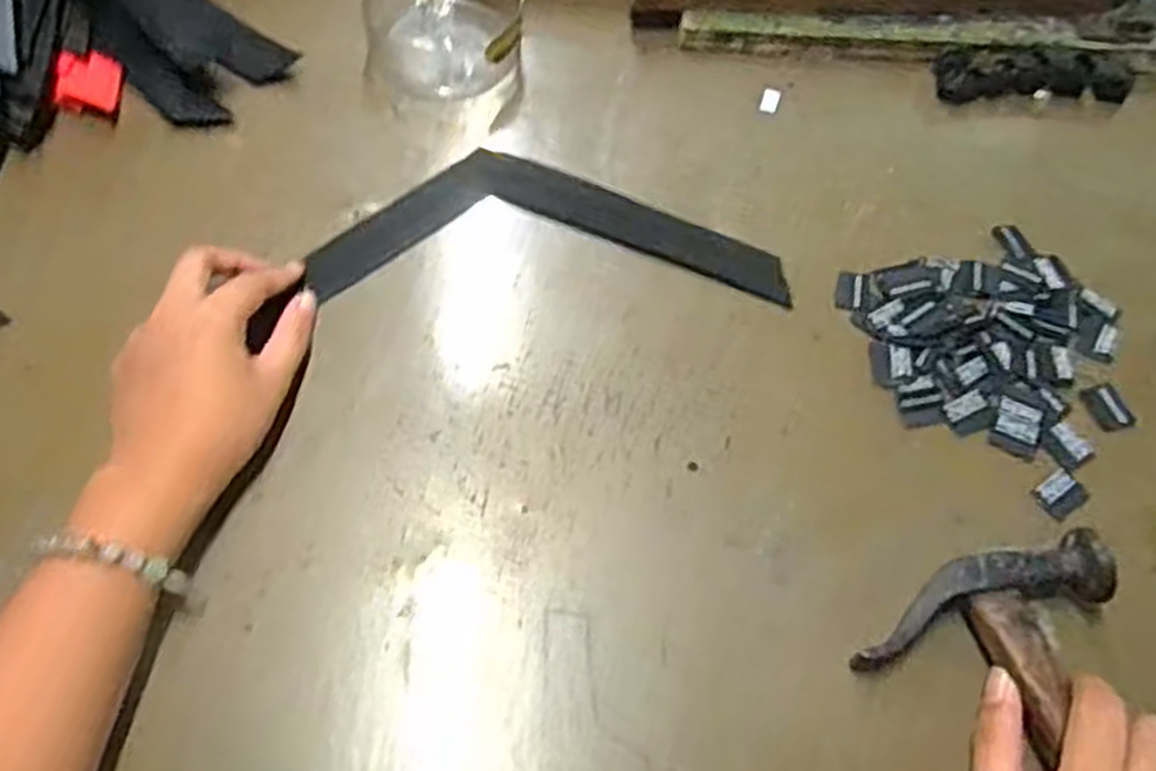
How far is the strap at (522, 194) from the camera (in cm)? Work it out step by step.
Endpoints: (305, 260), (784, 267)
Physical span ≈ 27.3 cm
Span in pixels = √((784 - 305)² + (267 - 260)²) = 479 px
Focal length ≈ 910 px
Depth = focal length × physical span / span in pixels = 910 × 27.3 / 479 = 51.9 cm
